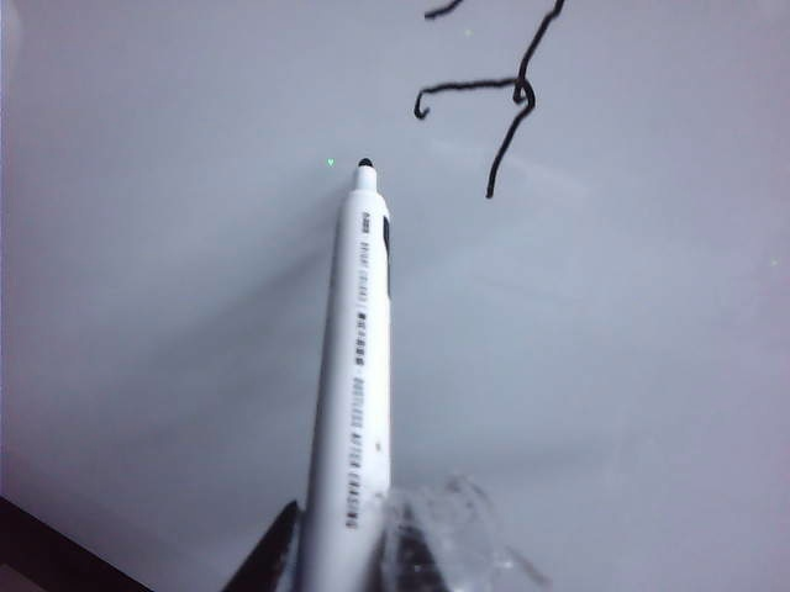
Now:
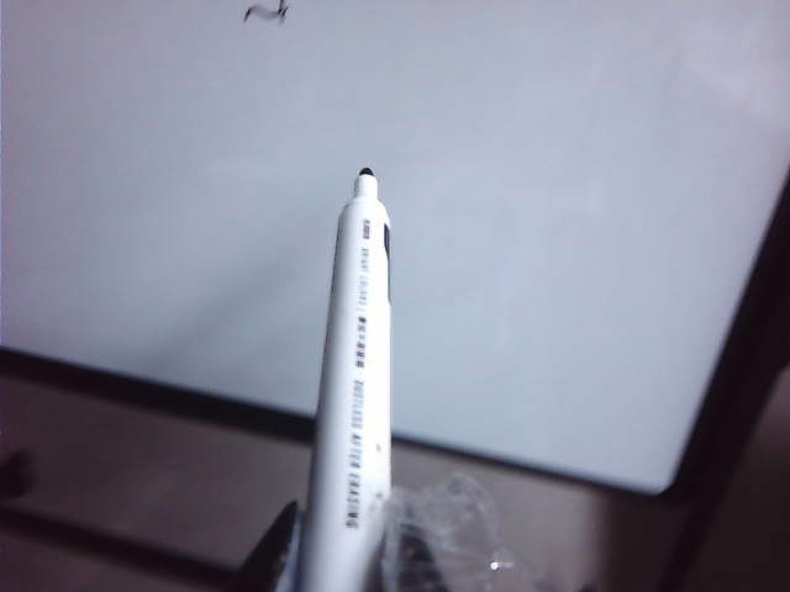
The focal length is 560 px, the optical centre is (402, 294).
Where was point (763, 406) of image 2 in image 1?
out of view
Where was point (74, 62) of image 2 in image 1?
[84, 199]
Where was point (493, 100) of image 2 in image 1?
out of view
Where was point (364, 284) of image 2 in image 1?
moved
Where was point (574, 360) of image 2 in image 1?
out of view
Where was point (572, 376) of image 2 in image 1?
out of view
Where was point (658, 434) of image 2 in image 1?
out of view
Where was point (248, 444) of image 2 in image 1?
out of view
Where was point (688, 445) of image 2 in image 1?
out of view
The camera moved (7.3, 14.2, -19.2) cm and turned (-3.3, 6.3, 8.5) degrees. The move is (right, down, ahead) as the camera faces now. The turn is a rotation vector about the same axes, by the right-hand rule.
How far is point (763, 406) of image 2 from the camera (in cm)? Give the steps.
Match in image 1: out of view, so can't triangulate
Depth by eye: about 40.9 cm
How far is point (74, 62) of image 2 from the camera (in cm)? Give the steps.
Match in image 1: (84, 199)
Lens distortion: small
With the camera's turn undone = (84, 199) rotated by (3.3, -6.3, -8.5) degrees = (-21, 214)
Disparity in y = 214 - 62 = 152 px
Pixels from centre = 214 - 294 = -80 px
Depth = (focal length * move down - pixels from centre * move ahead) / disparity = (560 * 14.2 - (-80) * (-19.2)) / 152 = (7952 - 1536) / 152 = 6416 / 152 = 42.2 cm
